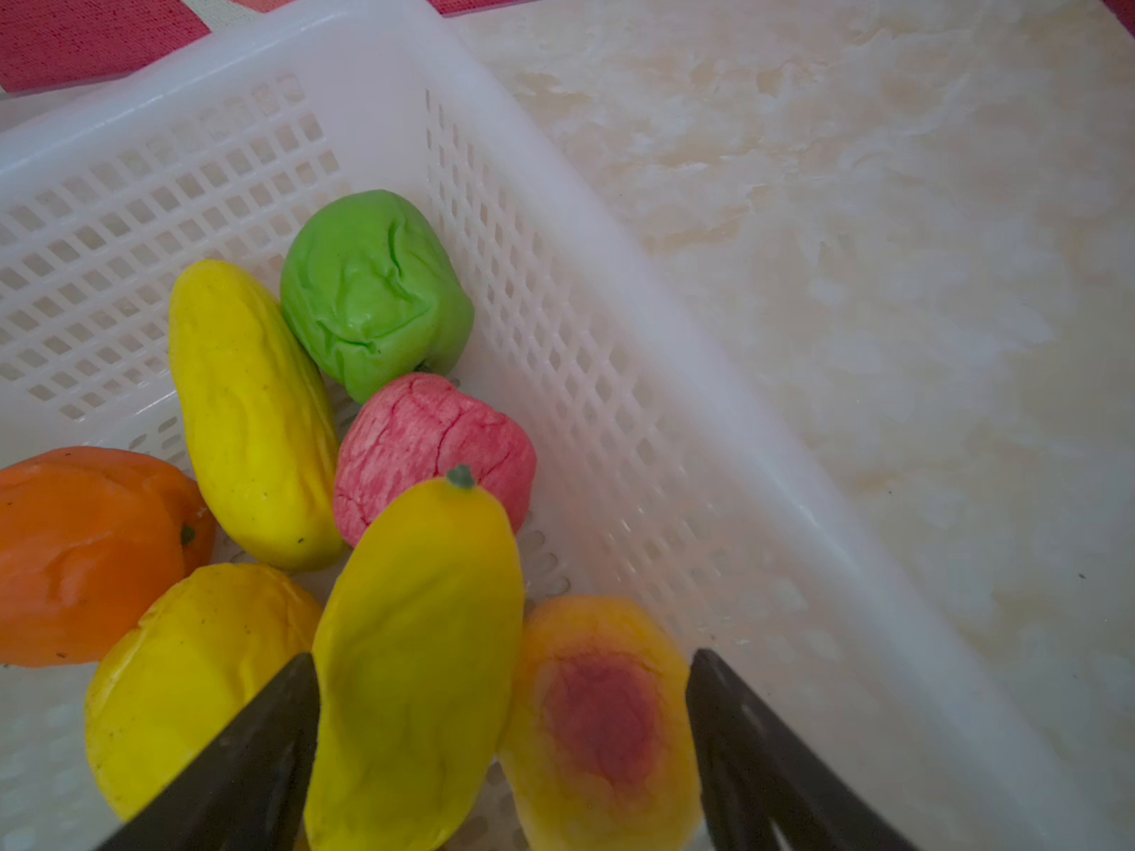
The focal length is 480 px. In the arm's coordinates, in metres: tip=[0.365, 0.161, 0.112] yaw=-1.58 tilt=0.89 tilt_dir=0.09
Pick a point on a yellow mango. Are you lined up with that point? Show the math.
Yellow mango: at (417, 664)
Going straight down, the gripper lands at: (502, 670)
Error right in the picture ≈ -0.017 m
Error up in the picture ≈ 0.001 m
Picture right, in the arm's axes = (cos(yaw), sin(yaw)) = (cos(-1.58), sin(-1.58)) = (-0.009, -1.000)
Picture up, in the arm's axes = (-sin(yaw), cos(yaw)) = (1.000, -0.009)
Move = error right × picture right + error up × picture up = -0.017 × (-0.009, -1.000) + 0.001 × (1.000, -0.009) = (0.001, 0.017) m
Goal = tip + move = (0.365, 0.161) + (0.001, 0.017) = (0.366, 0.178) m
Distance to move = √(0.001² + 0.017²) = 0.017 m
Lined up (within 0.02 m)? 0.017 < 0.02, so yes
